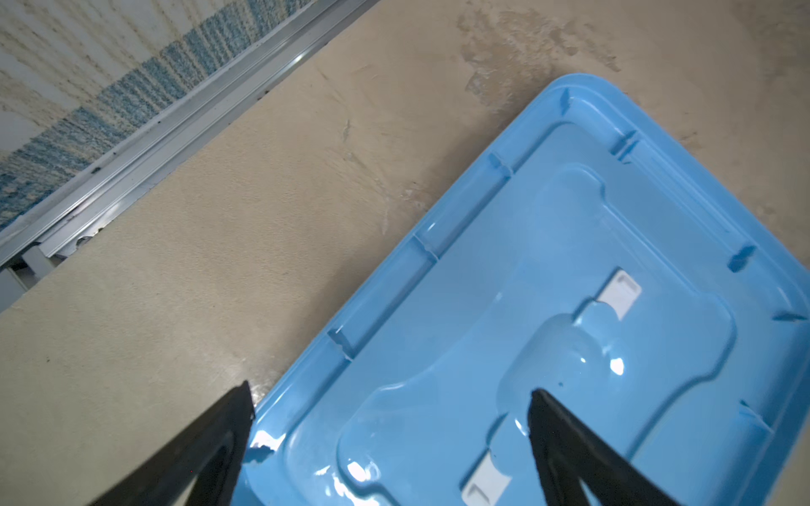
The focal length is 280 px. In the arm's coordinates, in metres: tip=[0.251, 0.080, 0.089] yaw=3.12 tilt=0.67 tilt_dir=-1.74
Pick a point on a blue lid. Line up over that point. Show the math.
Blue lid: at (586, 275)
Spot straight below the gripper: (372, 365)
Gap right in the picture ≈ 0.138 m
Gap up in the picture ≈ 0.048 m
Picture right, in the arm's axes = (cos(yaw), sin(yaw)) = (cos(3.12), sin(3.12)) = (-1.000, 0.022)
Picture up, in the arm's axes = (-sin(yaw), cos(yaw)) = (-0.022, -1.000)
Move = gap right · picture right + gap up · picture up = 0.138 · (-1.000, 0.022) + 0.048 · (-0.022, -1.000) = (-0.139, -0.045) m
New position = tip + move = (0.251, 0.080) + (-0.139, -0.045) = (0.112, 0.035) m
Length of the move = √((-0.139)² + (-0.045)²) = 0.146 m
Lined up before the move (within 0.02 m)? 0.146 ≥ 0.02, so no
